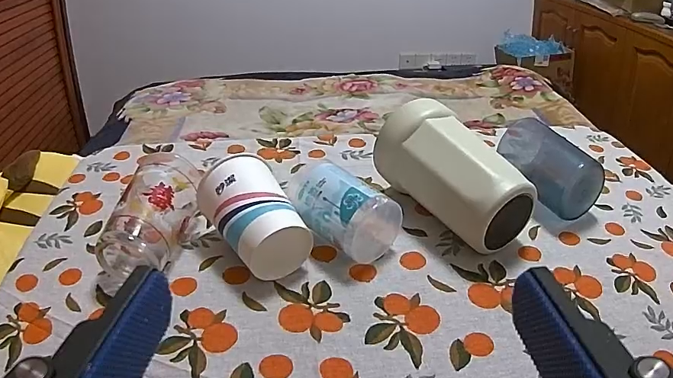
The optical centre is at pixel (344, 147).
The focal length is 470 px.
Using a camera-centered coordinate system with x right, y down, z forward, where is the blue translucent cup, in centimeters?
(19.0, 2.0, 40.2)
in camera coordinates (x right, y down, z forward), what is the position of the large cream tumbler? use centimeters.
(8.3, 3.1, 35.6)
